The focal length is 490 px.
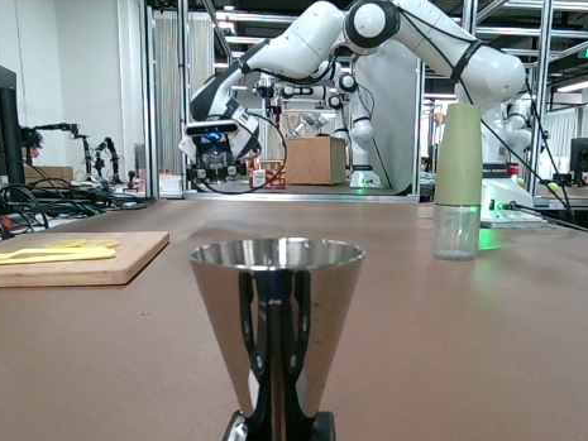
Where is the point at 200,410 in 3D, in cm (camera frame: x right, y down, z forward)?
(-5.3, 10.9, 27.5)

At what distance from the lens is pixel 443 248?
0.757 m

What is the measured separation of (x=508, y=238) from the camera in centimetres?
97.1

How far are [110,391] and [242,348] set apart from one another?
21.9 cm

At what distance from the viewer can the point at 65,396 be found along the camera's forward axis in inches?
11.50

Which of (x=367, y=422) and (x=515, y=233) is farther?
(x=515, y=233)

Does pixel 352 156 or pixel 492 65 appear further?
pixel 352 156

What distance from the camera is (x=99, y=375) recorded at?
32.1 cm

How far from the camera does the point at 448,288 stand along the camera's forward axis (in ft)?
1.848

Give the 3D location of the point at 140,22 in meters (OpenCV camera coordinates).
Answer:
(-0.548, -0.711, 1.830)

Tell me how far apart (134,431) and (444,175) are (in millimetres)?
617

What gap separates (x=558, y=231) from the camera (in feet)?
3.589

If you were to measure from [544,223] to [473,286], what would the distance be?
71.7cm

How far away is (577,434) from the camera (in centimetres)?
24.6

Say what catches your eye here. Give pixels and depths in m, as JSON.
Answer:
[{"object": "conical steel jigger", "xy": [273, 327], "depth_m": 0.115}]

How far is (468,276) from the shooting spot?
24.96 inches

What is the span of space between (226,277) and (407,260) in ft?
2.126
